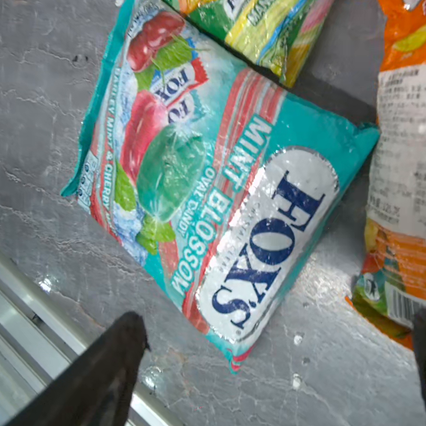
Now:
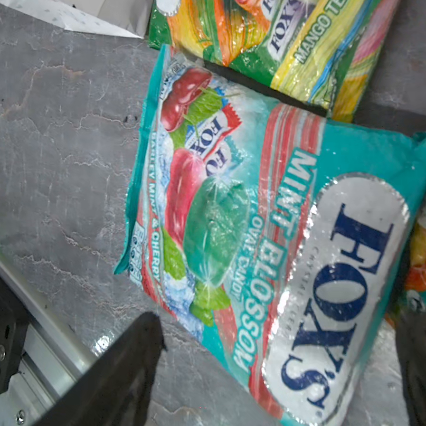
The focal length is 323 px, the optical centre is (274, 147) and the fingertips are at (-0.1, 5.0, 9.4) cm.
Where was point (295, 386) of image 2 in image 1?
[222, 310]
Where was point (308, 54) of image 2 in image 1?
[260, 17]
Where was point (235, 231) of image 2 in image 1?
[189, 177]
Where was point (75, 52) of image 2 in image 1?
out of view
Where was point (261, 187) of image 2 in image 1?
[218, 143]
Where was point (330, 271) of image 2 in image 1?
[267, 224]
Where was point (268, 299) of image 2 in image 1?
[210, 239]
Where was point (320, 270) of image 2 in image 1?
[259, 221]
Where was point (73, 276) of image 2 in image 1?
[15, 212]
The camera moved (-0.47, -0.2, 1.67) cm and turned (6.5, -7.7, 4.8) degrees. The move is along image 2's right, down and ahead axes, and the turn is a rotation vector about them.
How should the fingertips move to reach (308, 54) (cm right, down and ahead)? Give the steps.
Same point in image 1: (260, 17)
Lens distortion: small
Corrected for the turn = (260, 17) rotated by (-6.5, 7.7, -4.8) degrees = (294, 58)
Parallax in x = 294 − 308 = -14 px
Pixels from centre = 294 − 274 = 20 px
Depth = (focal length × move right − pixels from centre × move ahead) ÷ parallax = (323 × (-0.47) − 20 × 1.67) ÷ (-14) = (-151.81 − 33.4) ÷ (-14) = -185.21 ÷ (-14) = 13.2 cm
Right of the camera ≈ 1.4 cm
Down from the camera ≈ -3.5 cm
Offset = (right, down, depth) − fingertips = (1.4, -3.5, 13.2) − (-0.1, 5.0, 9.4) = (1.5, -8.5, 3.8) cm
Is that point where the fingertips would close? no
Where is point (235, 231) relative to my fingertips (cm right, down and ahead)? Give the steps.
Same point in image 1: (189, 177)
Lens distortion: small, but non-square pixels can throw off triangulation
Depth ≈ 12.0 cm
Right of the camera ≈ -1.5 cm
Down from the camera ≈ 2.9 cm
Offset = (right, down, depth) − fingertips = (-1.5, 2.9, 12.0) − (-0.1, 5.0, 9.4) = (-1.4, -2.1, 2.6) cm
Is that point where the fingertips would close? no
